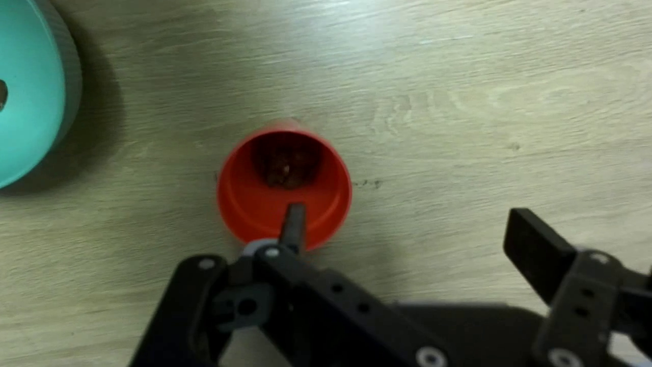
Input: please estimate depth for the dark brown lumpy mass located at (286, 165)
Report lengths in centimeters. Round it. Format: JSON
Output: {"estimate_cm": 31}
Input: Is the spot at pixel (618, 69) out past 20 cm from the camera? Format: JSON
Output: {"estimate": true}
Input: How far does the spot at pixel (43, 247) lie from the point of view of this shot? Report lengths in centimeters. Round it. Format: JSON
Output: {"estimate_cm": 32}
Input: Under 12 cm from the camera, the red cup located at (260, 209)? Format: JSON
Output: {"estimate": false}
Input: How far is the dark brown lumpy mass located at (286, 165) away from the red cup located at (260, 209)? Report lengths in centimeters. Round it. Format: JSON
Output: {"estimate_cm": 4}
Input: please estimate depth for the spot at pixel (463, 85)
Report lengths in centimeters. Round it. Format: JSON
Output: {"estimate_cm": 31}
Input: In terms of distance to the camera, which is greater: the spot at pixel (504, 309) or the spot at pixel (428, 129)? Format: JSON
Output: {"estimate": "spot at pixel (428, 129)"}
